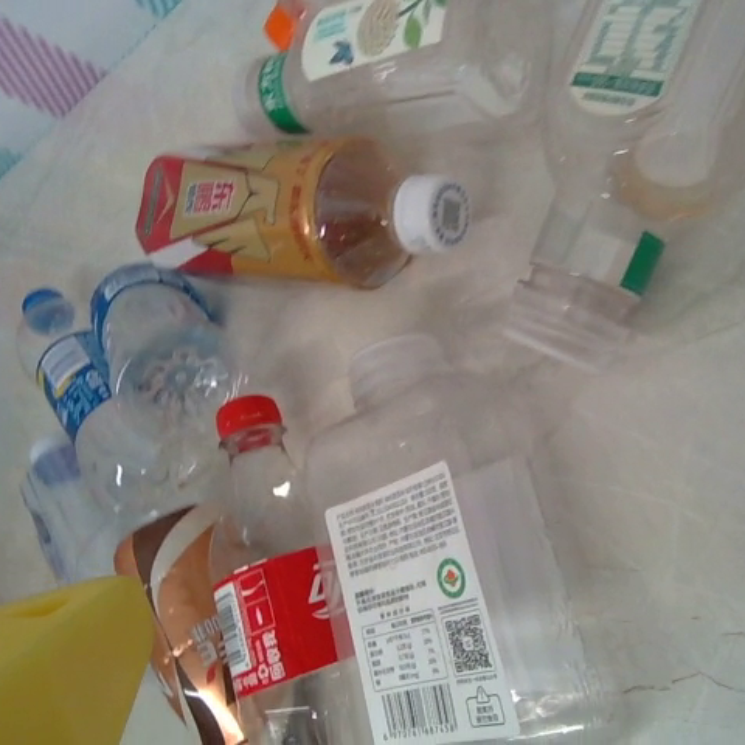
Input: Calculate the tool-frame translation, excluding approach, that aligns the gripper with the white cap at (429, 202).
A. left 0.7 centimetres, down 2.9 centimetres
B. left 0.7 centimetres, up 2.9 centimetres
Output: B
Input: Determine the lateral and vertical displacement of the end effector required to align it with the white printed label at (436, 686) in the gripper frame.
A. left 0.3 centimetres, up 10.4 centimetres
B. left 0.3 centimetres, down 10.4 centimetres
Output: B
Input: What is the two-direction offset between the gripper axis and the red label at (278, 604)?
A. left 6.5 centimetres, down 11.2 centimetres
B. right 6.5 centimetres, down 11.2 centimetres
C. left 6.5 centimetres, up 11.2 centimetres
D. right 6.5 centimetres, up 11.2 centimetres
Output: A
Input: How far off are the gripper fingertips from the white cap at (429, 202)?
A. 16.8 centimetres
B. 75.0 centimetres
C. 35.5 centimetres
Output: A
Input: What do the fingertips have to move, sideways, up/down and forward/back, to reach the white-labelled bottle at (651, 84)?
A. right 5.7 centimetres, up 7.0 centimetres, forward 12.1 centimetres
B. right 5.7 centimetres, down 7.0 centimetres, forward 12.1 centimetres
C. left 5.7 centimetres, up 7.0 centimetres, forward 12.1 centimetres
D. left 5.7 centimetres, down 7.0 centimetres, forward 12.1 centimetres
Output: A
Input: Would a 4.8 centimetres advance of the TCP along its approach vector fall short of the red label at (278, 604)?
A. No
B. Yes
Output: B
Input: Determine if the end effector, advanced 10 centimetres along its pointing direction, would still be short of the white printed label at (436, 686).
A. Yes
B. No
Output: B
